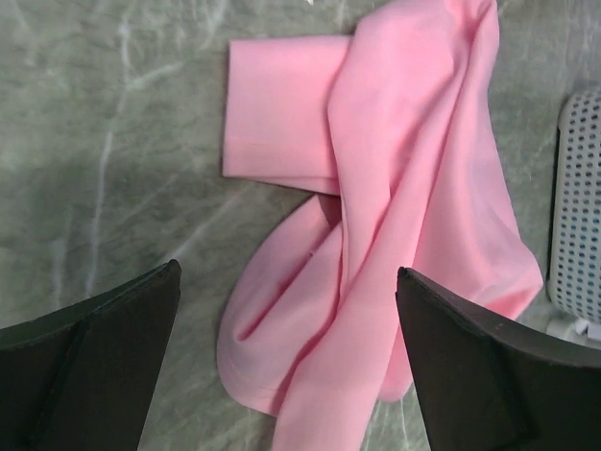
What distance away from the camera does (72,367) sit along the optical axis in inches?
3.17

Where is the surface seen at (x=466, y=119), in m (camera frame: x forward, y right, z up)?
(0.214, 0.095, 0.061)

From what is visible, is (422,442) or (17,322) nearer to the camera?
(17,322)

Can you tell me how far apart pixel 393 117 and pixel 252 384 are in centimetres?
17.2

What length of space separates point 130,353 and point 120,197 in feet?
0.27

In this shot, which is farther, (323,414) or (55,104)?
(323,414)

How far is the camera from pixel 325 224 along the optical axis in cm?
22.5

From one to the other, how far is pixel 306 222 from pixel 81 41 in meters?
0.14

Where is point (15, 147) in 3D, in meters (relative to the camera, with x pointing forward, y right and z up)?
(0.142, -0.108, 0.030)

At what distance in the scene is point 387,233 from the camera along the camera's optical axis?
0.654 feet

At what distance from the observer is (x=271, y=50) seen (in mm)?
195

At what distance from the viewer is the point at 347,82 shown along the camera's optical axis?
21.0 cm

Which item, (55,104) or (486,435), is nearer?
(486,435)

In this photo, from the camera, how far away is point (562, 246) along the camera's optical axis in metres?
0.49

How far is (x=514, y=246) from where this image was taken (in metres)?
0.23

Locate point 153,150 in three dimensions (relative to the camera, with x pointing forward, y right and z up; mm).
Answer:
(173, -68, 35)

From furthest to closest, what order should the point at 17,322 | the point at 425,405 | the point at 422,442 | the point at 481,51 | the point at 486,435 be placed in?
1. the point at 422,442
2. the point at 481,51
3. the point at 17,322
4. the point at 425,405
5. the point at 486,435

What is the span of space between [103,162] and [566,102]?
57.7 centimetres

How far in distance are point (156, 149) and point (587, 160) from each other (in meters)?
0.51

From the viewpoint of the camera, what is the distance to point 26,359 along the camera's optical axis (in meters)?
0.07

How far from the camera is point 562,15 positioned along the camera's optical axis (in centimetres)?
46.0

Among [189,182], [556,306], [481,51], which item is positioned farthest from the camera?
[556,306]

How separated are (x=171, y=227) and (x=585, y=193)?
505 millimetres
